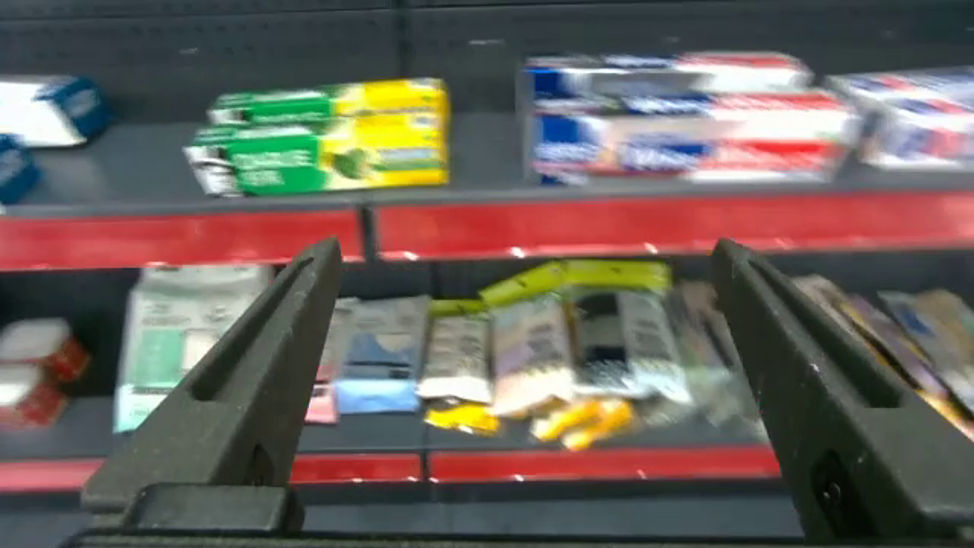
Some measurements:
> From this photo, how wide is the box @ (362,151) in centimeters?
4.8
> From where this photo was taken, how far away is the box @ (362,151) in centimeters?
37.2
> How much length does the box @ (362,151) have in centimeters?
18.9
